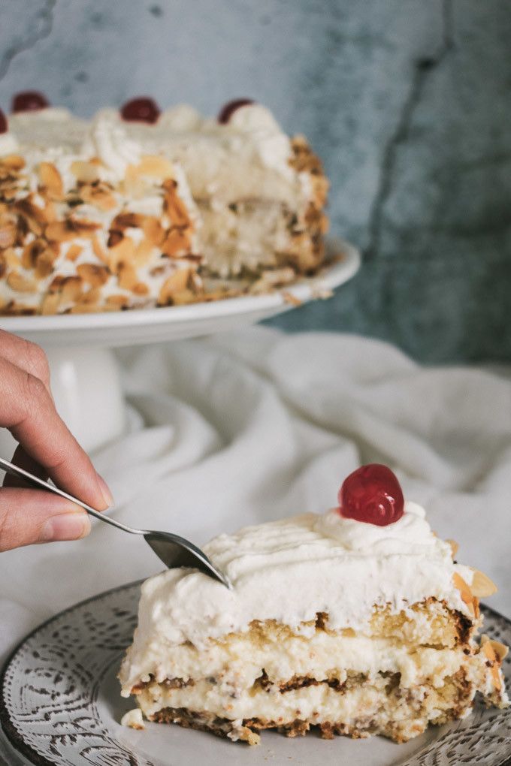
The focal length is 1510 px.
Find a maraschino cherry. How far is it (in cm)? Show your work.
Position in the image: (371, 496)
Endpoints: (339, 490), (403, 502)
Size in pixels = √((403 - 339)² + (502 - 490)²) = 65 px
Actual size ≈ 1.9 cm
Distance from the camera = focal length · actual size / size in pixels = 1510 · 1.9 / 65 = 44.1 cm
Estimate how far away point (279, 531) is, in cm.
44.0
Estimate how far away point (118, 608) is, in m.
0.476
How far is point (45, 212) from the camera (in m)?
0.567
